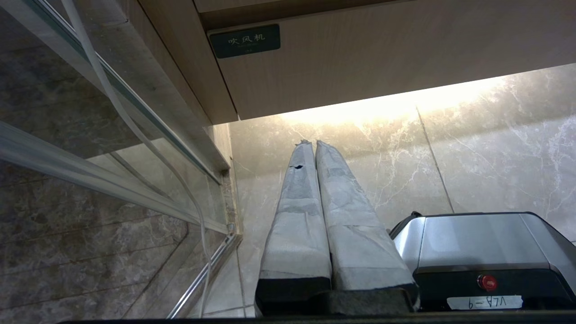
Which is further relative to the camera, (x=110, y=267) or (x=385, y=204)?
(x=385, y=204)

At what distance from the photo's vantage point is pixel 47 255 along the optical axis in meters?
0.601

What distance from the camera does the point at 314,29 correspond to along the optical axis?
0.385 m

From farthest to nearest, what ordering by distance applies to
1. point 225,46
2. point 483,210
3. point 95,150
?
1. point 483,210
2. point 225,46
3. point 95,150

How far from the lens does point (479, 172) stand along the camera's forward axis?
0.817 m

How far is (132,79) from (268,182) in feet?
1.637

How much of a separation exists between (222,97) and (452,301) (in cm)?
52.0

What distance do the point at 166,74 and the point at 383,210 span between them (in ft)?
2.060

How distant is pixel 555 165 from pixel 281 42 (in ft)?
2.951

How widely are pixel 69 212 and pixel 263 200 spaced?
437mm

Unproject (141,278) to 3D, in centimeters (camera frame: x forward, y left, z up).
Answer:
(59.5, 30.8, -23.3)

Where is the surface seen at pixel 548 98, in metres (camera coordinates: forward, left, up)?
(0.893, -0.807, 0.209)

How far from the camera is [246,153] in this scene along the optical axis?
0.789 m

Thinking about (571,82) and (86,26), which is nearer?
(86,26)

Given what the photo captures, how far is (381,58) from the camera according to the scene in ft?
1.604

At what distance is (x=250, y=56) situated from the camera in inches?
16.06

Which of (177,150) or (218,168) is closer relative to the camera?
(177,150)

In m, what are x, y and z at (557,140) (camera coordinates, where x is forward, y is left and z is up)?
(0.848, -0.792, 0.076)

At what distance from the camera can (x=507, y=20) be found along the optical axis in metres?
0.459

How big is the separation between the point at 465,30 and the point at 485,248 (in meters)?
0.368

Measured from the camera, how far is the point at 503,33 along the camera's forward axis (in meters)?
0.495

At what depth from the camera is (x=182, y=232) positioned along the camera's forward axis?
2.107 feet

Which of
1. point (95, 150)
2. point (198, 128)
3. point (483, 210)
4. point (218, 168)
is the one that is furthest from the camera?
point (483, 210)
